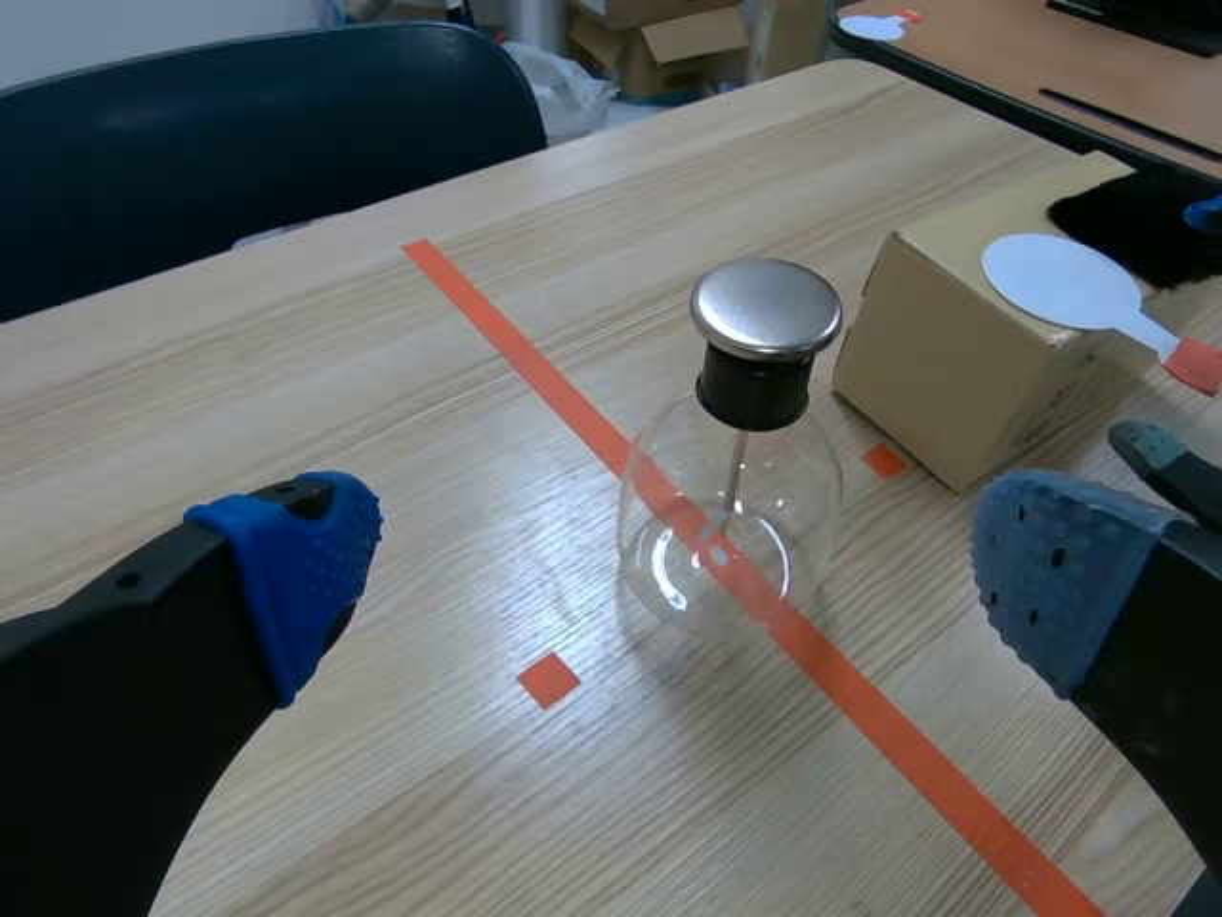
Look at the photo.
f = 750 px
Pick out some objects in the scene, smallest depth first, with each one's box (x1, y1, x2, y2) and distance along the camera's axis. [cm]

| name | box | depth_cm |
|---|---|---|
| clear glass bottle | [617, 258, 842, 638] | 26.9 |
| orange tape strip | [403, 241, 1102, 917] | 27.9 |
| orange tape square | [517, 653, 580, 709] | 31.8 |
| white paddle | [981, 233, 1222, 395] | 33.7 |
| cardboard box | [832, 153, 1218, 491] | 35.7 |
| black fluffy brush | [1048, 166, 1222, 290] | 36.5 |
| orange tape square | [861, 443, 907, 480] | 40.5 |
| black chair | [0, 23, 546, 321] | 50.0 |
| white paddle | [838, 10, 922, 42] | 78.8 |
| cardboard box | [569, 8, 748, 99] | 201.9 |
| clear plastic bag | [504, 42, 617, 145] | 202.3 |

